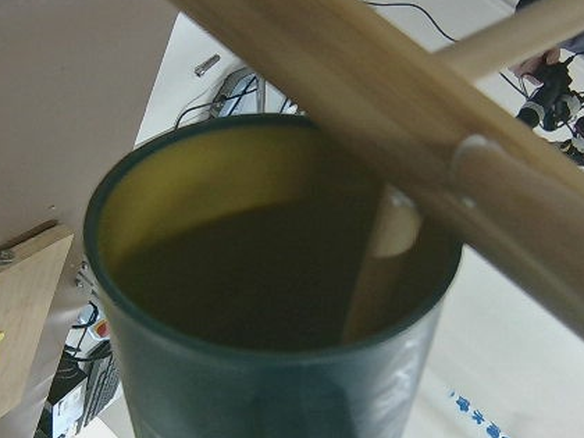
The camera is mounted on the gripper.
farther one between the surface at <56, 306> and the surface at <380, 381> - The surface at <56, 306>
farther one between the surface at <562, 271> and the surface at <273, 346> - The surface at <273, 346>
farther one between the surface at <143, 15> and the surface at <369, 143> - The surface at <143, 15>
